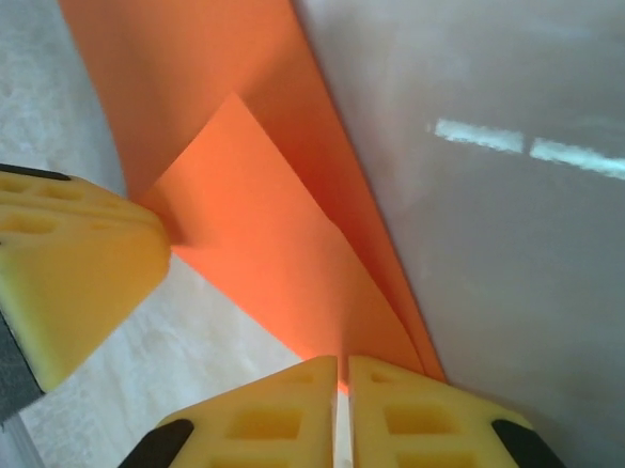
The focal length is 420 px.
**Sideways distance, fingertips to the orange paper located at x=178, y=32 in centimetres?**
Left 4.5 centimetres.

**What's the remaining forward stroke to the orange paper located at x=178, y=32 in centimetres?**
5.6 centimetres.

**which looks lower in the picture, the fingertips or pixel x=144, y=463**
Pixel x=144, y=463.

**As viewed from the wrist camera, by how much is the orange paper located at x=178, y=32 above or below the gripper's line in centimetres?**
Up 6.8 centimetres.

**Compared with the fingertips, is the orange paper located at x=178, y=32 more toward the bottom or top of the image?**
Top.

